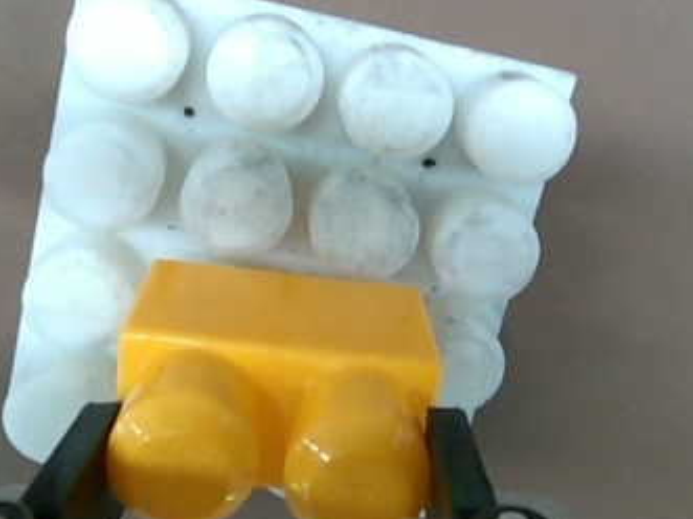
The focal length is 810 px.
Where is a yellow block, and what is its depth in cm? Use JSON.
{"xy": [260, 377], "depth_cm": 15.1}
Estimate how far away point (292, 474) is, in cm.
14.0
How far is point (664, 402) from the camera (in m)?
0.245
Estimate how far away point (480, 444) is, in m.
0.242
